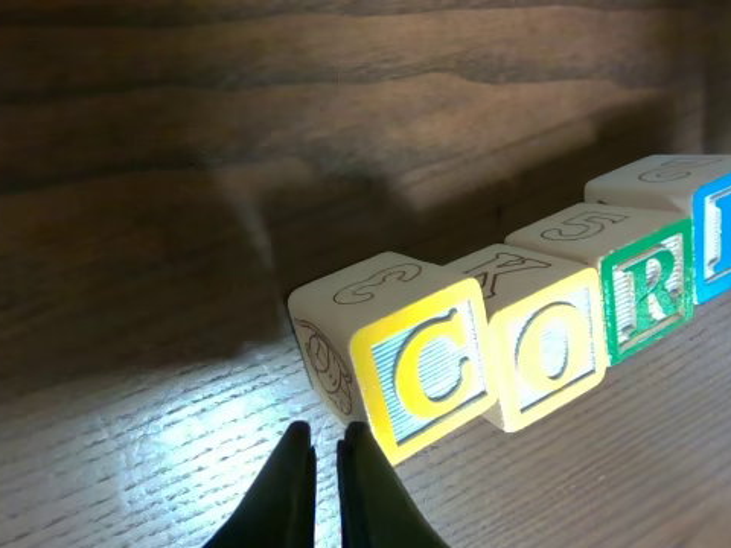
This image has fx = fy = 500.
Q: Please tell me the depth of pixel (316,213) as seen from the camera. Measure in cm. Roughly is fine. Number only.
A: 11
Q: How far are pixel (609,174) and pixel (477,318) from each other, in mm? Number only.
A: 77
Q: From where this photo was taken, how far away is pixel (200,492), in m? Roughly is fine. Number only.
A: 0.11
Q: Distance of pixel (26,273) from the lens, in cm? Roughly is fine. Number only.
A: 9
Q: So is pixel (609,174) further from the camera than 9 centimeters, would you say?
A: Yes.
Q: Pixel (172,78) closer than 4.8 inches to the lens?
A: Yes.
